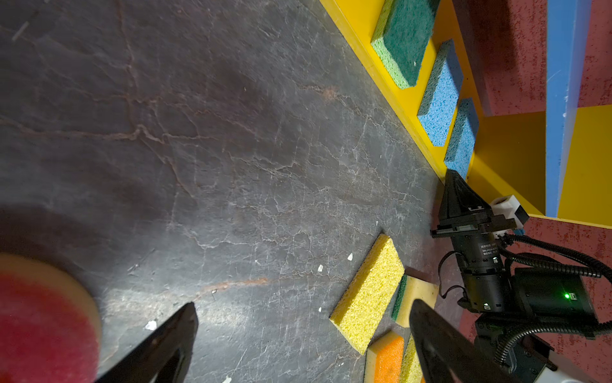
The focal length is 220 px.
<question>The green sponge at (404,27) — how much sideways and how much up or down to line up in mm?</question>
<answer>To point right at the green sponge at (404,27), I need to shift 105 mm to the right and 127 mm up.</answer>
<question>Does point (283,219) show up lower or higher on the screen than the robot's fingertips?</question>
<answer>In the image, point (283,219) appears higher than the robot's fingertips.</answer>
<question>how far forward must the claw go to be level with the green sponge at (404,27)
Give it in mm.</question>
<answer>Counting only the direction the gripper points, the green sponge at (404,27) is ahead of the jaw tips by 198 mm.</answer>
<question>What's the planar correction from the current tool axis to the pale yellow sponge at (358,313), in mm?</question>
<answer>To line the gripper up with the pale yellow sponge at (358,313) in its own frame, it should move 65 mm to the right and 142 mm down.</answer>
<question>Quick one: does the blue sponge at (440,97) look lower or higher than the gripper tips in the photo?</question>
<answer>The blue sponge at (440,97) is higher in the photo.</answer>
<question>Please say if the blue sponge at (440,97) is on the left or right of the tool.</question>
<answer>Relative to my fingers, the blue sponge at (440,97) is on my right.</answer>
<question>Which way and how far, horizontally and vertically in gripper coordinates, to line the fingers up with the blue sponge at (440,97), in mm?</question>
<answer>Aligning the claw with the blue sponge at (440,97) in the gripper's frame takes 196 mm to the right and 61 mm up.</answer>
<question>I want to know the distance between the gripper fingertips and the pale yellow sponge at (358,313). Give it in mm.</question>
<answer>Measured at the fingertips, my distance to the pale yellow sponge at (358,313) is 186 mm.</answer>
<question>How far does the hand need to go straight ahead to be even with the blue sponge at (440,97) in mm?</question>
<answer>Moving straight along its axis, the tool tip reaches the level of the blue sponge at (440,97) after 259 mm.</answer>
